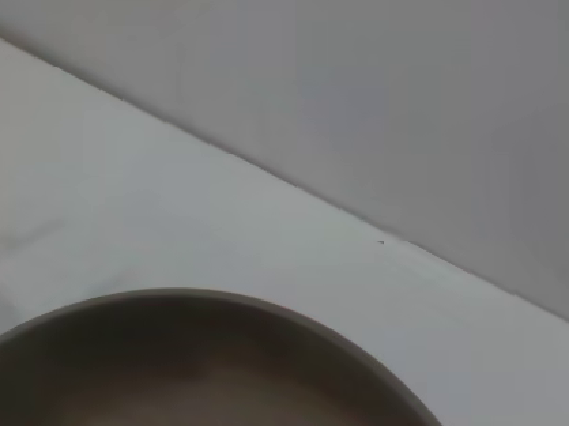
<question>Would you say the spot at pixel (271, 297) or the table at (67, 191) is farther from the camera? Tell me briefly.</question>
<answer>The table at (67, 191).</answer>
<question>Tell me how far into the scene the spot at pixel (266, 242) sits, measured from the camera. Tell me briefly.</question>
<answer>Estimated at 51.4cm.</answer>
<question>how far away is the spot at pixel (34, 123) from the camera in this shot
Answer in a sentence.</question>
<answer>The depth is 61.3cm.</answer>
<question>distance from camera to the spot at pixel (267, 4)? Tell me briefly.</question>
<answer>Close to 46.0cm.</answer>
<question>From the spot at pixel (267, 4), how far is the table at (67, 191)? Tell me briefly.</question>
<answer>Around 19.3cm, point to point.</answer>
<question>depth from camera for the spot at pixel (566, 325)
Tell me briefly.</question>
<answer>45.9cm.</answer>
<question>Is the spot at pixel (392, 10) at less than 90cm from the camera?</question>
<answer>yes</answer>
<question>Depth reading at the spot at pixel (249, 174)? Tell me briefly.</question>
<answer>Maybe 56.4cm.</answer>
